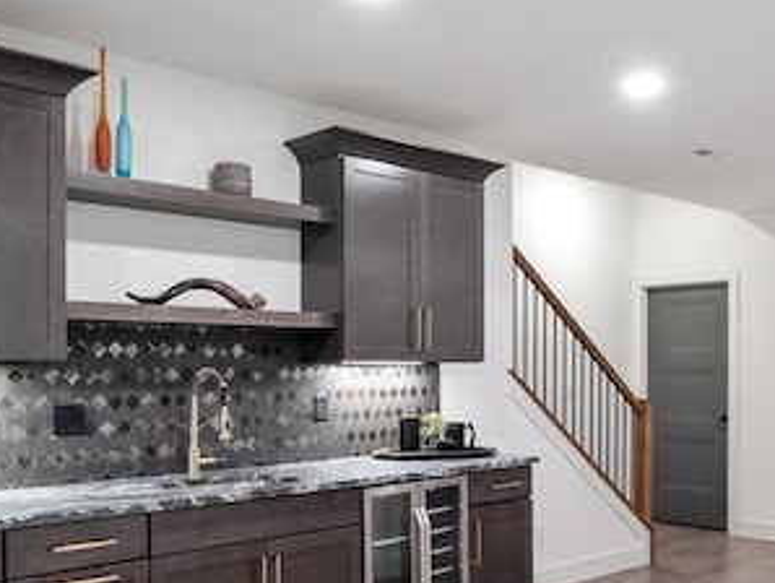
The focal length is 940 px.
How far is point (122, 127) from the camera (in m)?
3.637
